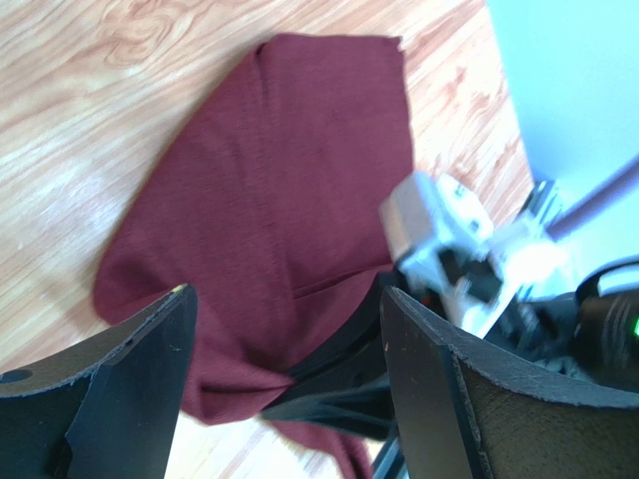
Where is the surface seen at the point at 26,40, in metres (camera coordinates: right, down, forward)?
(-0.131, -0.089, 0.183)

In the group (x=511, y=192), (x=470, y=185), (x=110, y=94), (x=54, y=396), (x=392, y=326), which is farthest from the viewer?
(x=511, y=192)

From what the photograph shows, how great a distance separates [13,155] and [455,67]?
1.321 ft

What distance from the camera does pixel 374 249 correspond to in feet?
1.18

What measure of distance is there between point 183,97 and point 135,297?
0.373ft

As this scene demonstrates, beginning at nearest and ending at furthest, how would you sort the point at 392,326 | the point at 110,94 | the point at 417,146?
the point at 392,326 → the point at 110,94 → the point at 417,146

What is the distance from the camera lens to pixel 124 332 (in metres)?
0.10

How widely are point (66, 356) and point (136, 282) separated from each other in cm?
14.4

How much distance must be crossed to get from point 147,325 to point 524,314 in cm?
20.0

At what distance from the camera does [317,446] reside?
0.32 meters

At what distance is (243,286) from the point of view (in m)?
0.27

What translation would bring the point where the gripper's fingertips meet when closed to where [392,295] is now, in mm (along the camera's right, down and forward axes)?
(34, -3, -10)

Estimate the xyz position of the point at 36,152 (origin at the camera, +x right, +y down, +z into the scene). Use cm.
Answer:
(-12.9, -4.0, 18.7)

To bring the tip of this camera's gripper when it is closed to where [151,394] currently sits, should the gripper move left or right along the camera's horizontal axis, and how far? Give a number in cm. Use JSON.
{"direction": "left", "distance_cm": 2.9}

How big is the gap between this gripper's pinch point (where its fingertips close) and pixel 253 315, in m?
0.13

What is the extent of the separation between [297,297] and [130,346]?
0.22 metres

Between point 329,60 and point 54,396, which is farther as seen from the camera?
point 329,60

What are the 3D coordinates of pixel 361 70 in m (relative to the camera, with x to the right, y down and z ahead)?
(0.033, -0.133, 0.344)

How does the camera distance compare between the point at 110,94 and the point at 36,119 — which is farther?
the point at 110,94

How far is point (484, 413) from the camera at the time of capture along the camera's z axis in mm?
72

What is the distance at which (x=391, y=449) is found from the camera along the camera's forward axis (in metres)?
0.38

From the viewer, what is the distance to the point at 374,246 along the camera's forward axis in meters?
0.36

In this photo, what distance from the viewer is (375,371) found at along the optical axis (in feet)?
0.70

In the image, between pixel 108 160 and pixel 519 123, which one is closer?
pixel 108 160

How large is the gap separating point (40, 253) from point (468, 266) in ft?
0.61

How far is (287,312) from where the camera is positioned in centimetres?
29.2

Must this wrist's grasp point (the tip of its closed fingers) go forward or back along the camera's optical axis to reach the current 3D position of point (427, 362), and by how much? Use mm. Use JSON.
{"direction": "back", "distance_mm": 48}
